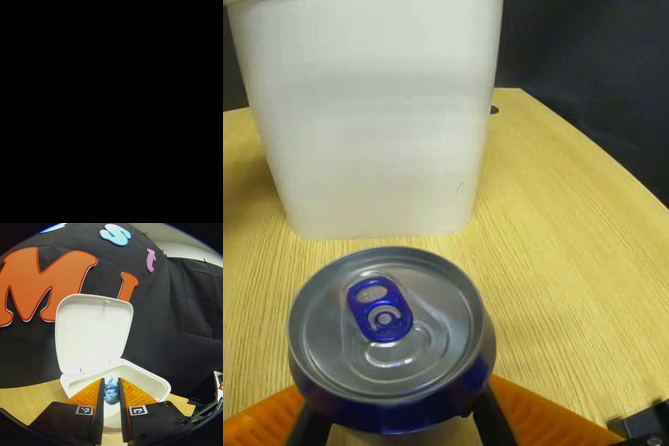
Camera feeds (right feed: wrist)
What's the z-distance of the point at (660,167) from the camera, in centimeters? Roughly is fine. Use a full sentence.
The range from the camera to the point at (660,167) is 65 cm.
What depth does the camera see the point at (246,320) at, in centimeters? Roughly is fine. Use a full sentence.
The z-distance from the camera to the point at (246,320) is 20 cm.
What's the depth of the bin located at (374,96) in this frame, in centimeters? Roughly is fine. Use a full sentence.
The camera sees the bin located at (374,96) at a depth of 20 cm.
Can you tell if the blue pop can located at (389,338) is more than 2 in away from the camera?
Yes
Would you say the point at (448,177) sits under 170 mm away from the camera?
No
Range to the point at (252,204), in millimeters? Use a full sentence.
The point at (252,204) is at a depth of 301 mm.
